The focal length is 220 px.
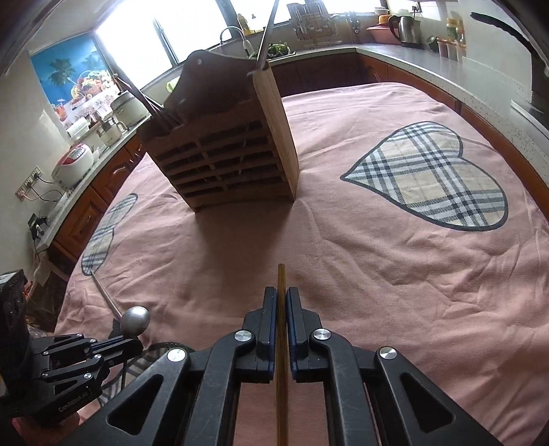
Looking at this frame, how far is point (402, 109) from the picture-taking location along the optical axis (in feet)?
0.98

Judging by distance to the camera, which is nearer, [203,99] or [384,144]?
[203,99]

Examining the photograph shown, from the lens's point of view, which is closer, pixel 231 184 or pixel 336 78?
pixel 231 184

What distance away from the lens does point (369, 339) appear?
11.6 cm

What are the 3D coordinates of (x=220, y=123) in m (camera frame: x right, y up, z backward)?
(-0.048, 0.088, -0.173)

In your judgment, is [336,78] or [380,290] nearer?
[380,290]

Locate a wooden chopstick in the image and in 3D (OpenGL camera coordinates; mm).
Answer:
(281, 277), at (4, -34, -133)

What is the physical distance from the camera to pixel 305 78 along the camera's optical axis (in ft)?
3.40

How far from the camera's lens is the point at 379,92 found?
0.38 m

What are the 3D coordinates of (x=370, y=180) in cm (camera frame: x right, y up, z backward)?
(10.2, 4.6, -21.3)

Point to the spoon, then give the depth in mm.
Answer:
[133,321], 156 mm

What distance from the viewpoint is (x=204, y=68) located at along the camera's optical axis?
0.18 metres

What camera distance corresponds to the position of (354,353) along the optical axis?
6.0 centimetres

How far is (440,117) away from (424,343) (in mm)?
345

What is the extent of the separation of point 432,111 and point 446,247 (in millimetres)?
286

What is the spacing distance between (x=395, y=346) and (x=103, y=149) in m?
1.85

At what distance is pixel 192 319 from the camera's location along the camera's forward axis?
0.17 m

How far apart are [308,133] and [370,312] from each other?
0.916ft

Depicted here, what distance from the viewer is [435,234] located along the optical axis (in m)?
0.14
